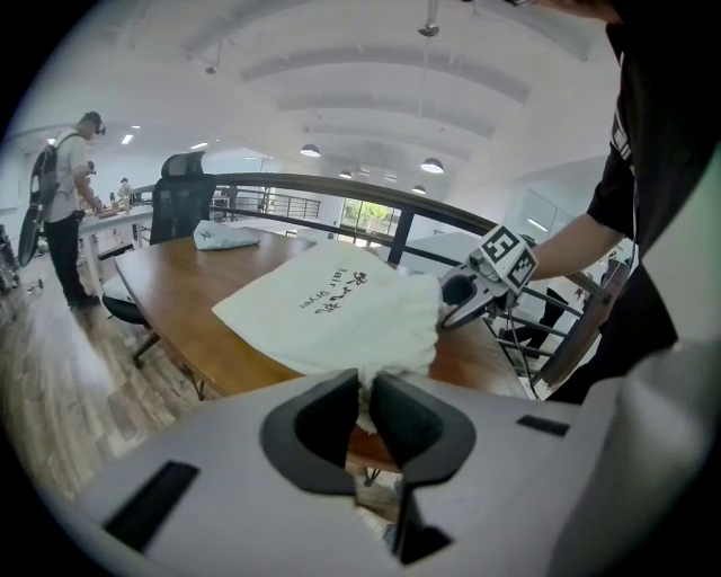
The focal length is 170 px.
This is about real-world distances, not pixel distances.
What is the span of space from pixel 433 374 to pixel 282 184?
0.978 metres

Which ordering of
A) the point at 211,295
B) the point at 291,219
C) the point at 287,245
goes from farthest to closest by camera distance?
the point at 291,219, the point at 287,245, the point at 211,295

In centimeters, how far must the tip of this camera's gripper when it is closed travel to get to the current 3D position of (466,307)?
22.1

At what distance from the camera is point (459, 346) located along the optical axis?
0.252 m

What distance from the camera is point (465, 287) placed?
29.0cm

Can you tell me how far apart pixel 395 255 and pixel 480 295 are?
0.554 m

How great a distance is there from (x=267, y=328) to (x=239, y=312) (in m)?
0.055

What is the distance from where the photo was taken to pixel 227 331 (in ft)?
0.587

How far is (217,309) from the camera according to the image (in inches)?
7.95

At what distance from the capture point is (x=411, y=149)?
410.8 cm

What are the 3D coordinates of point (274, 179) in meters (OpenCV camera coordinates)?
(-0.445, -0.553, 0.739)

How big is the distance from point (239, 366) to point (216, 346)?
4.4 centimetres

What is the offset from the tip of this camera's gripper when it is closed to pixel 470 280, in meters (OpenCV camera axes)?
(0.189, -0.065, 0.162)

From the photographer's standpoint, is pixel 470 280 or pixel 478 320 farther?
pixel 478 320

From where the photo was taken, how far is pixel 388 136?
381.2cm

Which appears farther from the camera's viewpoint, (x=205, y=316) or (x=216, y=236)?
(x=216, y=236)

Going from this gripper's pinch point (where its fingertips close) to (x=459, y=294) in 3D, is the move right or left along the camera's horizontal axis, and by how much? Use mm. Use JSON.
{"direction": "right", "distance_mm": 186}

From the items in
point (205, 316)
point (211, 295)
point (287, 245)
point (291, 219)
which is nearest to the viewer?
point (205, 316)

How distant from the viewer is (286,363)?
15.9 cm

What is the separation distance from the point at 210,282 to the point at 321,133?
6089mm

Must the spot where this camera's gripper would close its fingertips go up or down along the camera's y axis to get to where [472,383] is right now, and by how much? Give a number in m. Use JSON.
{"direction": "down", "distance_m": 0.076}

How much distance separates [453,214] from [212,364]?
83.5 cm

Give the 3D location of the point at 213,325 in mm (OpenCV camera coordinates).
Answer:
(-194, 52, 180)

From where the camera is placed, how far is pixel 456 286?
299mm

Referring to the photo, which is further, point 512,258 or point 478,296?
point 478,296

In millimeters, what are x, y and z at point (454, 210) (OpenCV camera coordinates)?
(401, -324, 631)

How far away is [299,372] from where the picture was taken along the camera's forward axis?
158 mm
